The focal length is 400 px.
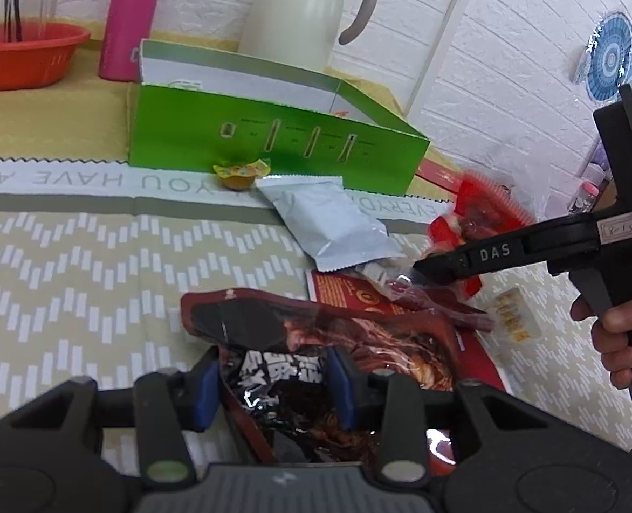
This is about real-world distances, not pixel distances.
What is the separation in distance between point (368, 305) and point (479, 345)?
8.7cm

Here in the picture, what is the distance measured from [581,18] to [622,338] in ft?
3.34

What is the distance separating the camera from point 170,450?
0.06 metres

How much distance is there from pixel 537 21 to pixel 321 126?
2.543 ft

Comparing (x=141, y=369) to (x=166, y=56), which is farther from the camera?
(x=166, y=56)

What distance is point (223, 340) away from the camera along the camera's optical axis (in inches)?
5.91

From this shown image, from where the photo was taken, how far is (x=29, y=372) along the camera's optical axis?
13.0 cm

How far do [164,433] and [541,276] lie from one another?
1.411ft

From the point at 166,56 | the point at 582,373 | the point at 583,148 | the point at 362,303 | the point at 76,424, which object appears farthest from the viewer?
the point at 583,148

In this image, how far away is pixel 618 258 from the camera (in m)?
0.17

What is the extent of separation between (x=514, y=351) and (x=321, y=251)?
6.33 inches

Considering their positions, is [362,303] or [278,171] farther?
[278,171]

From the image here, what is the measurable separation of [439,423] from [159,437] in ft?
0.22

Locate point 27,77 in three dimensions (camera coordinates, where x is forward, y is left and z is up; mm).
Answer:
(323, 312, 198)

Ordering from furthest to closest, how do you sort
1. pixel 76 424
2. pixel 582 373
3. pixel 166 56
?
1. pixel 166 56
2. pixel 582 373
3. pixel 76 424

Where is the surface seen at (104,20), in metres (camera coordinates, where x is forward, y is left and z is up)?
(0.444, 0.296, 0.341)

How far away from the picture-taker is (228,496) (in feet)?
0.17

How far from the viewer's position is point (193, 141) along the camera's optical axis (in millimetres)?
286

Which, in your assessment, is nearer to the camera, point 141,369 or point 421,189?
point 141,369

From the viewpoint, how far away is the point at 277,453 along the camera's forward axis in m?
0.12

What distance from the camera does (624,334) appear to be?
0.17m

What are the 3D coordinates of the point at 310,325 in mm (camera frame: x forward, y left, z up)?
(168, 2, -29)

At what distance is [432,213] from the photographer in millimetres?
409
